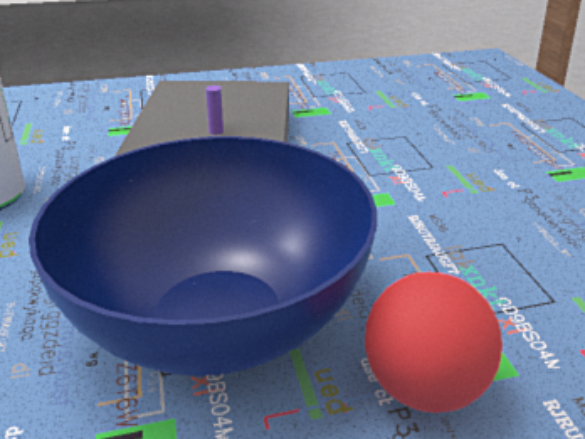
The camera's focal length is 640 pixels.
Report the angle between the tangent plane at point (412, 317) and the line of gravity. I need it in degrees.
Approximately 54 degrees

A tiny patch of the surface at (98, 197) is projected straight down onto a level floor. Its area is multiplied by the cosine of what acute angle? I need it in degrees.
Approximately 74 degrees

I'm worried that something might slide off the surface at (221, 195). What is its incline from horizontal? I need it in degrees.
Approximately 60 degrees

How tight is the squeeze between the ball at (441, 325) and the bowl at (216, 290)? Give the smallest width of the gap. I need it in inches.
Approximately 0.5 inches

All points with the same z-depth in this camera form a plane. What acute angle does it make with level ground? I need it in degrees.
Approximately 57 degrees

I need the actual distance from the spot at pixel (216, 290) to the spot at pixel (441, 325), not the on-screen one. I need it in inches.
Approximately 6.8 inches

